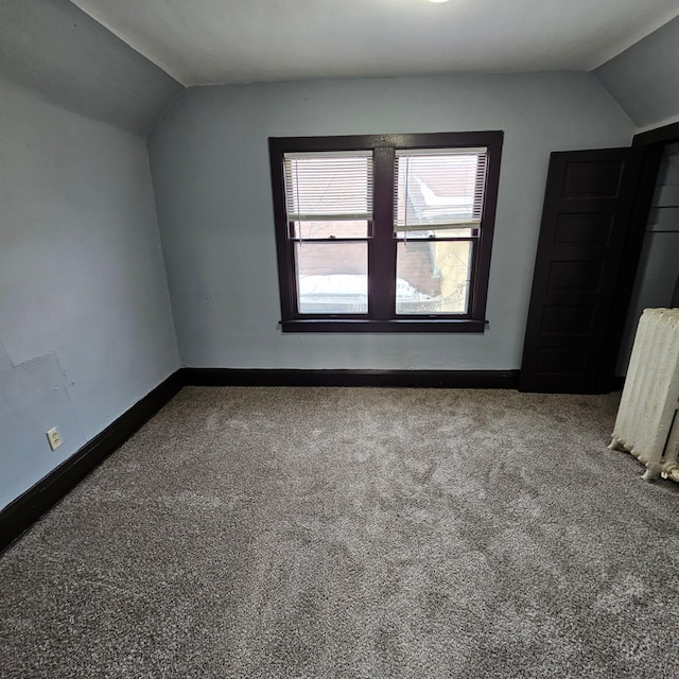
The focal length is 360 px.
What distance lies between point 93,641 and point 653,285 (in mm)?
4040

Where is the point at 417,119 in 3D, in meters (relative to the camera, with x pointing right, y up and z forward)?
(0.57, 1.62, 2.65)

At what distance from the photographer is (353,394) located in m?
3.18

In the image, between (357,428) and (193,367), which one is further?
(193,367)

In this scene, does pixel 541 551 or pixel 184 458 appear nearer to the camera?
pixel 541 551

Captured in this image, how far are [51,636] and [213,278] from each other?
7.90 ft

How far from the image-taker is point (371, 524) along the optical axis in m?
1.81

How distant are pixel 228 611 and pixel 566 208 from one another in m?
3.19

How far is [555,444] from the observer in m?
2.42

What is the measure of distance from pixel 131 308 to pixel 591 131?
142 inches

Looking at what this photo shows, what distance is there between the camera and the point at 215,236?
118 inches

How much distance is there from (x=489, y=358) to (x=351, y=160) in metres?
2.01

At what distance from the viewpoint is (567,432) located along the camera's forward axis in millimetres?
2541

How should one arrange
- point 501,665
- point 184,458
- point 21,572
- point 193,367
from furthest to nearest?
point 193,367 → point 184,458 → point 21,572 → point 501,665

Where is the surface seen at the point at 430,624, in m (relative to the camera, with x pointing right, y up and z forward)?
(0.34, -1.07, 1.35)

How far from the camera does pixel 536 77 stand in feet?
8.34

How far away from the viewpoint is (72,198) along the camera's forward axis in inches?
84.2

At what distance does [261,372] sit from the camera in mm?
3344

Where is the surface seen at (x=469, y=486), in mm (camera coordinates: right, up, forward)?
(739, -836, 2053)

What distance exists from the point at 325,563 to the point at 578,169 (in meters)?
3.02

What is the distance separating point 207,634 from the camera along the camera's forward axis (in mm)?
1329

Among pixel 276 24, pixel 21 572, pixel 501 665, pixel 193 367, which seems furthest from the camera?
pixel 193 367
